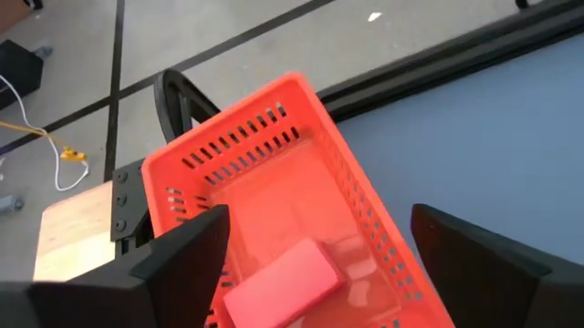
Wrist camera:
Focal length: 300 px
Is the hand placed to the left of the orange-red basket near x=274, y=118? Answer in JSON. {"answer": false}
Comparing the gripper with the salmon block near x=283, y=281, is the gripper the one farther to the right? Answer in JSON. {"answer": true}
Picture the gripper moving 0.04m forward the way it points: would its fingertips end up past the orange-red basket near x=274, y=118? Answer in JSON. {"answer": false}
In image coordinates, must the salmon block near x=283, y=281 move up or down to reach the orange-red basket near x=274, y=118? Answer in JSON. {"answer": "up"}
